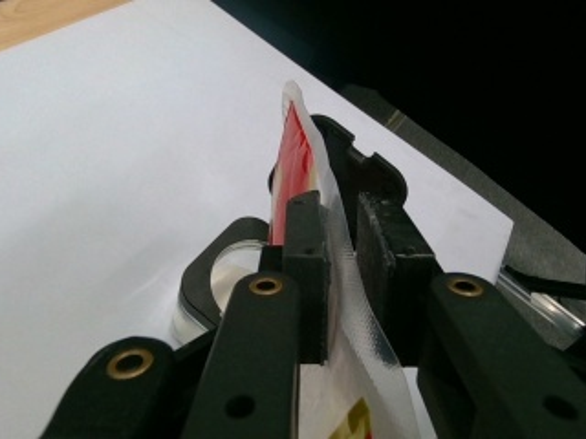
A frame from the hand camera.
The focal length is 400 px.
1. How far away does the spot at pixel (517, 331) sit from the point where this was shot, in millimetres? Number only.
62
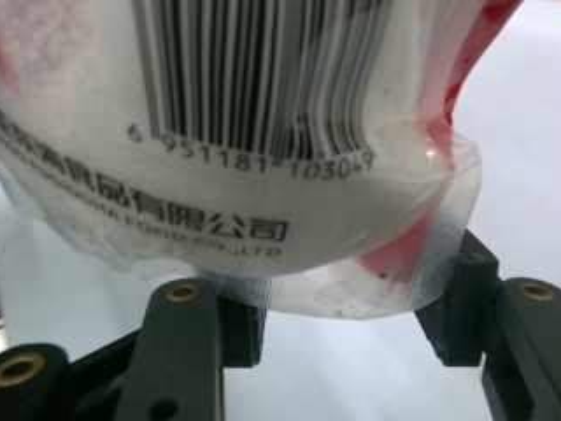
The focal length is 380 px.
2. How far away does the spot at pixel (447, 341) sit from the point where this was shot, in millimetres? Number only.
75
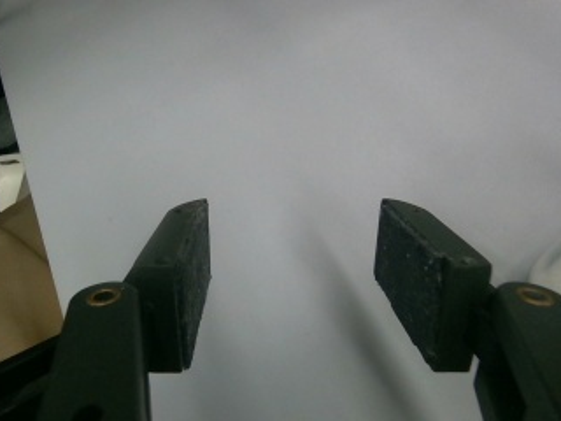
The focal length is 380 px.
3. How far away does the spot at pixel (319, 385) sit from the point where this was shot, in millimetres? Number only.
135
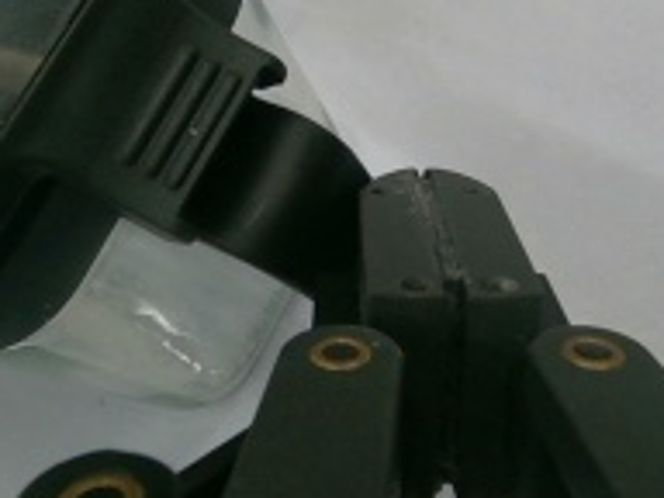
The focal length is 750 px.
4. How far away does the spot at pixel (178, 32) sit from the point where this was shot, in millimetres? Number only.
84
